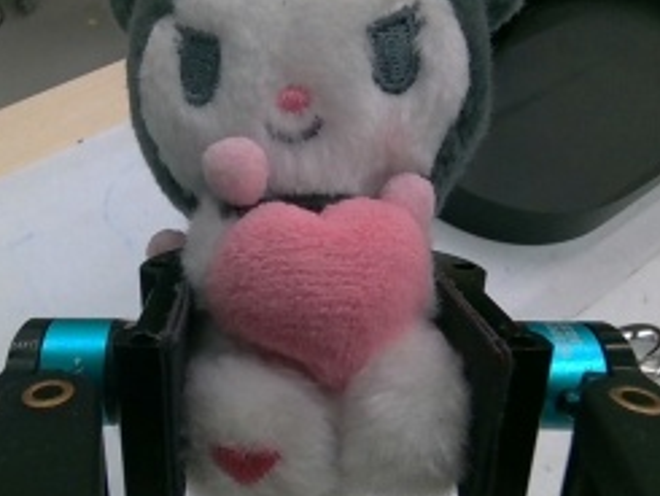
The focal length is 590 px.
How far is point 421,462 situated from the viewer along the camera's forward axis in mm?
74

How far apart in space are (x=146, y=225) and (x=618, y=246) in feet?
0.839

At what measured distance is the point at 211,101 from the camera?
0.223ft

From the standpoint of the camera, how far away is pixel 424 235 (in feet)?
0.249

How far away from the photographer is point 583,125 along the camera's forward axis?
38.9cm

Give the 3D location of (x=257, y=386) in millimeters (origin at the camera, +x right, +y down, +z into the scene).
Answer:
(-9, 17, 71)

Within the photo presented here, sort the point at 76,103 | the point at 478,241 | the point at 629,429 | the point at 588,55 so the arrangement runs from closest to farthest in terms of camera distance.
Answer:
the point at 629,429
the point at 478,241
the point at 76,103
the point at 588,55

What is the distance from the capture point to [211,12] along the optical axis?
0.067 m

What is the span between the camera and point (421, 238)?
2.95 inches

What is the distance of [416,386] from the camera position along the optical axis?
2.93 inches

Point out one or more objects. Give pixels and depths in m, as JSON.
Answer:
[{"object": "black tray", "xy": [623, 93], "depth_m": 0.411}]

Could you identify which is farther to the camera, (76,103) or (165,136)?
(76,103)

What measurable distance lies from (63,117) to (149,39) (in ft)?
1.089

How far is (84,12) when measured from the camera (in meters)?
1.354

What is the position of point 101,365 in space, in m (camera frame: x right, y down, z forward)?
(-0.031, 0.016, 0.076)

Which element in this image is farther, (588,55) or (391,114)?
(588,55)

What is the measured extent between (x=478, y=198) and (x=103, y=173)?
202mm
